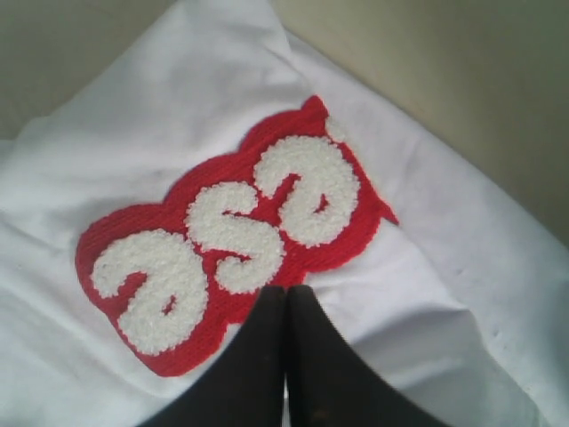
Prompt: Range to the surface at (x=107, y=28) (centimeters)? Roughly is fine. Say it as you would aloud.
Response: twenty-one centimetres

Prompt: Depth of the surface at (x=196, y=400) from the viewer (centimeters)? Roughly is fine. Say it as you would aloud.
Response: seven centimetres

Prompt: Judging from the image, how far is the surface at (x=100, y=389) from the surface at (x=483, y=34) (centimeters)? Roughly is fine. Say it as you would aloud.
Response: twenty-five centimetres

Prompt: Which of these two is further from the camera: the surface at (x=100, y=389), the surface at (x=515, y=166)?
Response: the surface at (x=515, y=166)

